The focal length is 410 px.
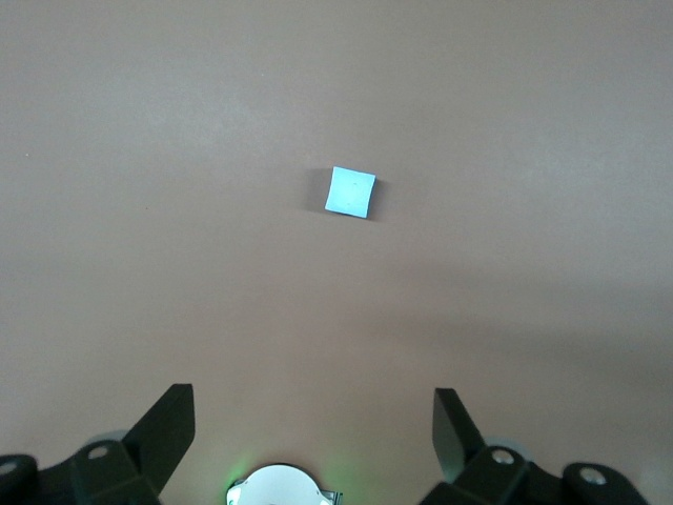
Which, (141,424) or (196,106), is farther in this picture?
(196,106)

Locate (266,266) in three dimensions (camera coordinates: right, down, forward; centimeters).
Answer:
(-11.7, 1.6, 65.5)

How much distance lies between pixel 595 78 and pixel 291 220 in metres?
0.507

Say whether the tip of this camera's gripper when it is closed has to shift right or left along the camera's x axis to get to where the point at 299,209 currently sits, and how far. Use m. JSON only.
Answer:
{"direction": "left", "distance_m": 0.053}

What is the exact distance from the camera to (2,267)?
2.153ft

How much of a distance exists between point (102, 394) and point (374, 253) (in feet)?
1.716

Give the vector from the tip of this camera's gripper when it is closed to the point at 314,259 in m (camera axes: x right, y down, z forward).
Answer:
(-0.029, -0.059, 0.489)

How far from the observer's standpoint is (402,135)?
622 millimetres

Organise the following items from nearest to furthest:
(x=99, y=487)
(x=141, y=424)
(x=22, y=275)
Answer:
(x=99, y=487) → (x=141, y=424) → (x=22, y=275)

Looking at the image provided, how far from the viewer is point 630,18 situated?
0.593m

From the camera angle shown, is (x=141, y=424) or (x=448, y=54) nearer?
(x=141, y=424)

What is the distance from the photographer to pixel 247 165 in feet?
2.066

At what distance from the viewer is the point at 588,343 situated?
2.212ft

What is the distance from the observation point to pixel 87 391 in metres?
0.692

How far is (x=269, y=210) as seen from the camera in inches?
25.24

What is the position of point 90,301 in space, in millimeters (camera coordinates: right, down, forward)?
(-409, 73, 666)

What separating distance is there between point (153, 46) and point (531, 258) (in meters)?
0.667

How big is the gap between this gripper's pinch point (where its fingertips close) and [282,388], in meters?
0.556

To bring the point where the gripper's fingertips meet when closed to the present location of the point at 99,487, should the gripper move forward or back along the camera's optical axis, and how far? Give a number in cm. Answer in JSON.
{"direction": "back", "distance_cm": 7.6}

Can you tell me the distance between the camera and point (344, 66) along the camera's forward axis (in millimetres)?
606

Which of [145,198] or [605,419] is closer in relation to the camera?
[145,198]

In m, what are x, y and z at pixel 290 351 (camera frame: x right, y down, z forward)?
(-0.082, 0.158, 0.678)

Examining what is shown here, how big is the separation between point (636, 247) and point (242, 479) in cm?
77.0

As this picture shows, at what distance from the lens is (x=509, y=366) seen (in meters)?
0.681

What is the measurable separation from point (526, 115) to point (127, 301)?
0.696 metres

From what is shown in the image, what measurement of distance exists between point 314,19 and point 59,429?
2.622ft

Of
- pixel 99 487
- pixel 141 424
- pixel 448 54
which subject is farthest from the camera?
pixel 448 54
